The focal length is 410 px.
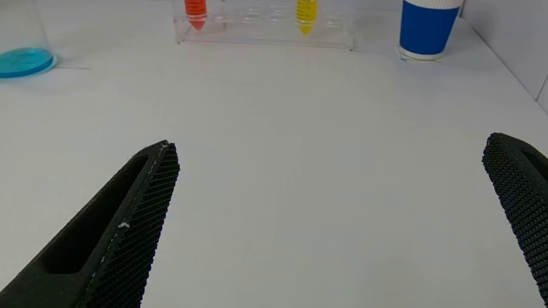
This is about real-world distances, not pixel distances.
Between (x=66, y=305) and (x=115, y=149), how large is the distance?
30.6 cm

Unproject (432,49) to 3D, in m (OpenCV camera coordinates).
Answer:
(0.199, -0.131, 0.501)

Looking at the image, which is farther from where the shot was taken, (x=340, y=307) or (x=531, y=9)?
(x=531, y=9)

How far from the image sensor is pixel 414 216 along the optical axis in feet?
0.957

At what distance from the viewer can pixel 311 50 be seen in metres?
0.533

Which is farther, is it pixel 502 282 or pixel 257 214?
pixel 257 214

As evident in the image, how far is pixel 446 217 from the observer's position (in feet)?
0.952

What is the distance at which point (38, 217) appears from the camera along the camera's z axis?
294 millimetres

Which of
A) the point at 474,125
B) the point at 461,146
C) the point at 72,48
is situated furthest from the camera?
the point at 72,48

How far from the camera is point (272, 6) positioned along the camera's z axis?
21.46 inches

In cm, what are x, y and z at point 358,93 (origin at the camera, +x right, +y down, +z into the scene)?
(9.3, -6.6, 44.2)

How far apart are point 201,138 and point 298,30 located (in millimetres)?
248

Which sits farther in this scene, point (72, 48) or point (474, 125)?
point (72, 48)

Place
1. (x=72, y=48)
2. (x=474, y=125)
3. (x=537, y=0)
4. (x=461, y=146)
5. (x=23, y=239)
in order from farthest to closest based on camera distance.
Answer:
(x=72, y=48), (x=537, y=0), (x=474, y=125), (x=461, y=146), (x=23, y=239)

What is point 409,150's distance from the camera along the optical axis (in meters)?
0.359

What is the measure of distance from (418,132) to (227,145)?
0.180m

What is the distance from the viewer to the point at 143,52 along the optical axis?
20.61 inches

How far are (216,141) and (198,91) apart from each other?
9.8cm

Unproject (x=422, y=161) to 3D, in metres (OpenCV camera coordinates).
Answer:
(0.129, 0.007, 0.345)

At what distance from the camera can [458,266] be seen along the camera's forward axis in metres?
0.254

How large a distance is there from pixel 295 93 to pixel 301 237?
20.5 cm

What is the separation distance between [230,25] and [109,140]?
0.257 m

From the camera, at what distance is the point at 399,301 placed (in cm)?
23.5
